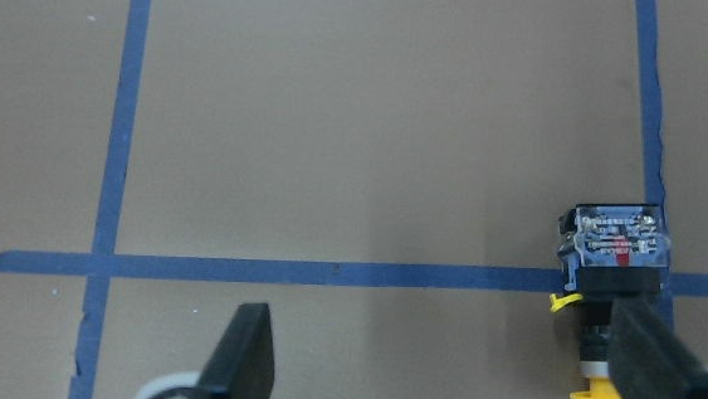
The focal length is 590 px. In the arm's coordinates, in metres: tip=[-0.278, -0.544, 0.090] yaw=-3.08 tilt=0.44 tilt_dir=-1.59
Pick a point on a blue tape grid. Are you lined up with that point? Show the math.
Blue tape grid: pixel (101, 266)
Going straight down, the gripper lands at: (421, 321)
Offset right in the picture: about -0.138 m
Offset up in the picture: about 0.024 m
Picture right, in the arm's axes = (cos(yaw), sin(yaw)) = (cos(-3.08), sin(-3.08)) = (-0.998, -0.062)
Picture up, in the arm's axes = (-sin(yaw), cos(yaw)) = (0.062, -0.998)
Move = offset right * picture right + offset up * picture up = -0.138 * (-0.998, -0.062) + 0.024 * (0.062, -0.998) = (0.139, -0.015) m
Target = tip + move = (-0.278, -0.544) + (0.139, -0.015) = (-0.139, -0.559) m
Length of the move = sqrt(0.139^2 + (-0.015)^2) = 0.140 m
Lined up (within 0.02 m)? 0.140 >= 0.02, so no
